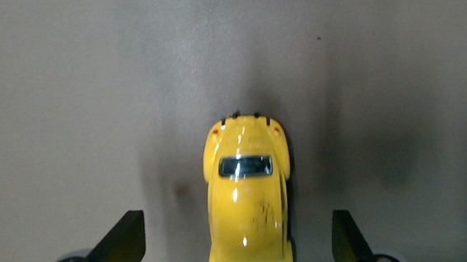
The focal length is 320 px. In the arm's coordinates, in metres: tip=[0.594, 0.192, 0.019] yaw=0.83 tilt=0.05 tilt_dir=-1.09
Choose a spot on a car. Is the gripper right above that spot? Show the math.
Car: at (247, 203)
Where the gripper would land: (239, 216)
Error right in the picture ≈ 0.006 m
Error up in the picture ≈ 0.013 m
Picture right, in the arm's axes = (cos(yaw), sin(yaw)) = (cos(0.83), sin(0.83)) = (0.675, 0.738)
Picture up, in the arm's axes = (-sin(yaw), cos(yaw)) = (-0.738, 0.675)
Move = error right × picture right + error up × picture up = 0.006 × (0.675, 0.738) + 0.013 × (-0.738, 0.675) = (-0.006, 0.013) m
New position = tip + move = (0.594, 0.192) + (-0.006, 0.013) = (0.588, 0.205) m
Distance to move = √((-0.006)² + 0.013²) = 0.014 m
Lined up (within 0.02 m)? 0.014 < 0.02, so yes
